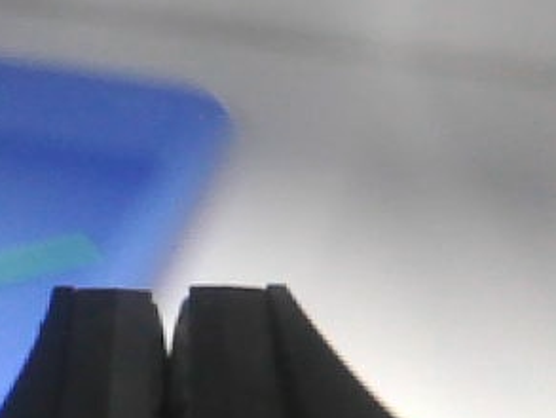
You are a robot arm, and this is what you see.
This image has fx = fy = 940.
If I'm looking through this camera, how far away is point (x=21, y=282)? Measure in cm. Point (x=21, y=282) is at a depth of 34.5 cm.
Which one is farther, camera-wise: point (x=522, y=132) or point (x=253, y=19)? Between point (x=522, y=132) and point (x=253, y=19), the object deeper in the scene is point (x=253, y=19).
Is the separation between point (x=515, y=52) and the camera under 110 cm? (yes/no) yes
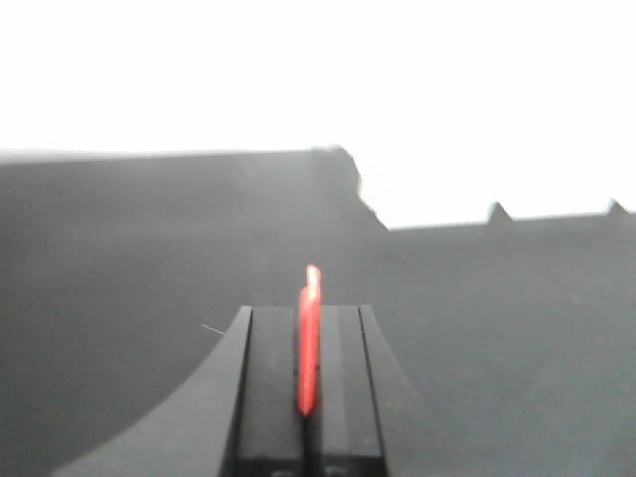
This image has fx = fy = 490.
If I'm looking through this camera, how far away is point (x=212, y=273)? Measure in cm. Point (x=212, y=273) is at a depth of 53.3 cm.
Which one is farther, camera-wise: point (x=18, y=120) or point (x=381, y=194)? Between point (x=18, y=120) and point (x=381, y=194), the object deeper in the scene is point (x=18, y=120).
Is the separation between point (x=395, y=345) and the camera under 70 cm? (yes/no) yes
